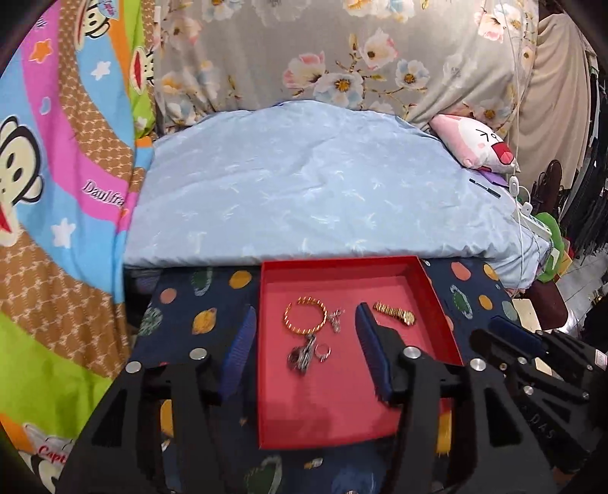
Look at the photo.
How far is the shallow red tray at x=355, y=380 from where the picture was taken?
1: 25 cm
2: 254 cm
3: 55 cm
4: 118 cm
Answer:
1
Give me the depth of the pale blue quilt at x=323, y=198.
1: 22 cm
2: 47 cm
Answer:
2
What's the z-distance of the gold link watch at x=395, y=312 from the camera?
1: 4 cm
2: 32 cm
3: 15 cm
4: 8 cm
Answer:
2
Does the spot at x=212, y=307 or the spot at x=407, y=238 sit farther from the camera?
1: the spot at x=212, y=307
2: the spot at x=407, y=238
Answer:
2
